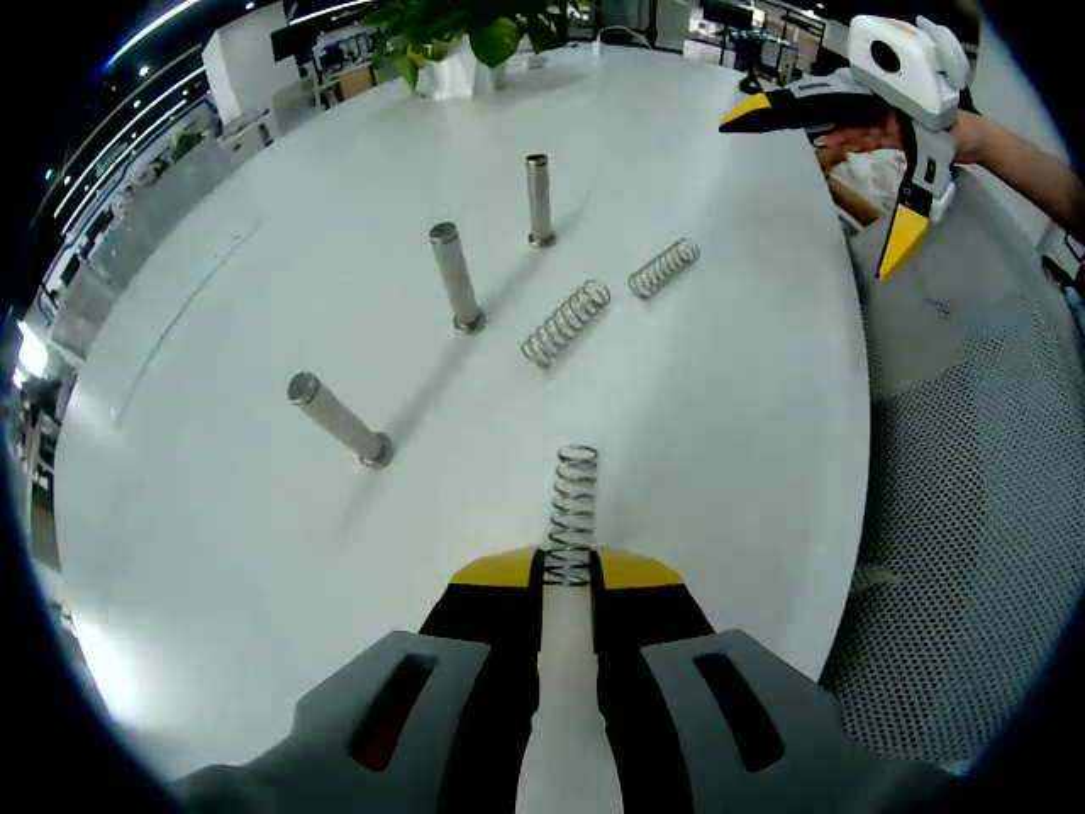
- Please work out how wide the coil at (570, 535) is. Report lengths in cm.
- Around 1.6cm across.
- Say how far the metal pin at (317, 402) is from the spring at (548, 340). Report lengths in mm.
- I get 105mm.
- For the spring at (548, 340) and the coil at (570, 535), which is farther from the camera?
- That would be the spring.
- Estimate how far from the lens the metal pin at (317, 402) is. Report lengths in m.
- Depth: 0.095m.
